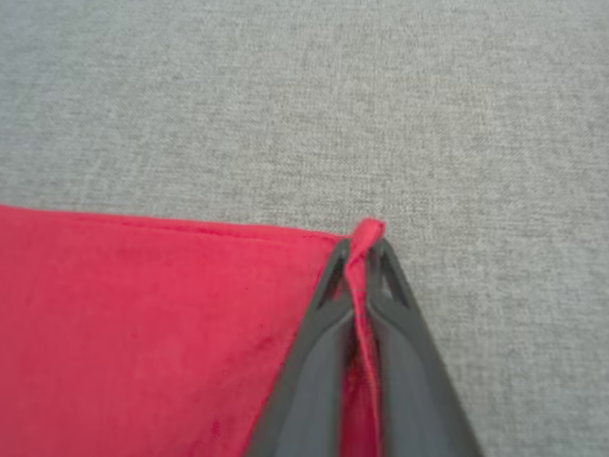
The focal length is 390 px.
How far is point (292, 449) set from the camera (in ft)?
0.190

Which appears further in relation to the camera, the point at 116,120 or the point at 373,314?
the point at 116,120

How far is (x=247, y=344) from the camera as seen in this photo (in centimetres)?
9.1

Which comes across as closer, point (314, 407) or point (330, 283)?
point (314, 407)

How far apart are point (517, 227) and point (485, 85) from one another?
5.4cm

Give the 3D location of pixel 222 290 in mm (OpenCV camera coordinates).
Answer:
(-19, 15, 97)

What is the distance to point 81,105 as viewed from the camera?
133 mm

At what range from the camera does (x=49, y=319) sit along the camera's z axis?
0.097 meters

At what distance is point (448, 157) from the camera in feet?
0.372

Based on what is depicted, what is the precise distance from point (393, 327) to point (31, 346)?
0.267 ft

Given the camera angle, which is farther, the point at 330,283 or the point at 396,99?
the point at 396,99

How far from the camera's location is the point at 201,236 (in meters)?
0.105

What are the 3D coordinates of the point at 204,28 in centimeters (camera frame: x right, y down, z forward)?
(-3.7, -7.5, 14.9)

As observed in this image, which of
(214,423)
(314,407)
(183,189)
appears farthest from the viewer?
(183,189)

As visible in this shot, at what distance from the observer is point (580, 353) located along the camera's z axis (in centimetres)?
8.7

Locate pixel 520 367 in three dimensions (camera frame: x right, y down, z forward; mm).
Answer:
(50, 32, 87)

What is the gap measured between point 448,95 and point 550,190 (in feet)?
0.147

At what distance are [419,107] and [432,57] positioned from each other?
2.6cm

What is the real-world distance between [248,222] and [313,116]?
4.2 centimetres

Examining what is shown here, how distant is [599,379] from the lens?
0.276ft

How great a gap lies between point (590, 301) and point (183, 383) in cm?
9.9

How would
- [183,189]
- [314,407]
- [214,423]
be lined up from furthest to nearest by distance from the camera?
[183,189] → [214,423] → [314,407]

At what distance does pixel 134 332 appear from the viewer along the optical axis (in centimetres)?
9.4
